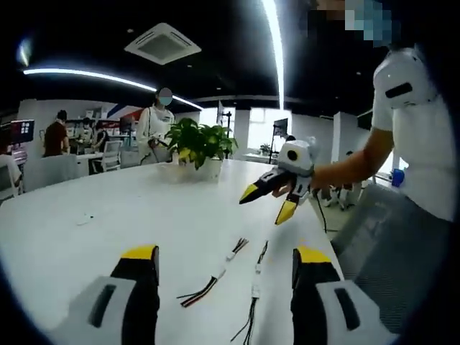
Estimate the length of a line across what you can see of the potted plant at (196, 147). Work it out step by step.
Real span ≈ 24.6 cm
Edge pixels: (184, 167), (210, 126)
Span in the image = sqrt((210 - 184)^2 + (167 - 126)^2) = 49 px
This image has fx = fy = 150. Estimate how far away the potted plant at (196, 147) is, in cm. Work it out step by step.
Distance = focal length * real span / span in the image = 150 * 24.6 / 49 = 75.3 cm
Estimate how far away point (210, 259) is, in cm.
23.7
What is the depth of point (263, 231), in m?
0.346
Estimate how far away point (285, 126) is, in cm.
269.0
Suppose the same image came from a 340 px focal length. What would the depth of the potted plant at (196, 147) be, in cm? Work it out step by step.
Distance = focal length * real span / span in the image = 340 * 24.6 / 49 = 170.7 cm
